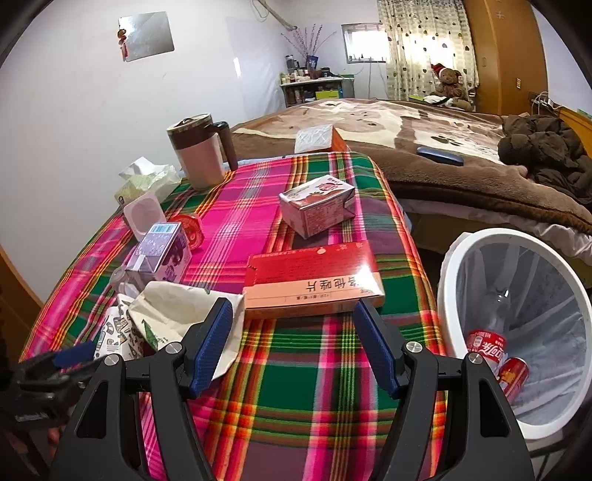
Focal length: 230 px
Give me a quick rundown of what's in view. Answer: A table with a bright plaid cloth holds a few boxes, a pink jug with a dark handle, tissues and some crumpled wrappers. To the right is a white bin with a plastic bottle and a red can in it. Behind the table there's a bed with a brown blanket, and a teddy bear sits near the curtained window.
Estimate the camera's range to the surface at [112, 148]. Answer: 90.2 cm.
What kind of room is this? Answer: It looks like a bedroom, with a bed, a curtained window and a wooden wardrobe.
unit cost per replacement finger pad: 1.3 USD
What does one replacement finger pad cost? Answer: One replacement finger pad costs 1.3 USD.
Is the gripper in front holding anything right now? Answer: No, its two blue-padded fingers are open with nothing gripped between them.
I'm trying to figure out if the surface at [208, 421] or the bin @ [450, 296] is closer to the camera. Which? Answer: The surface at [208, 421].
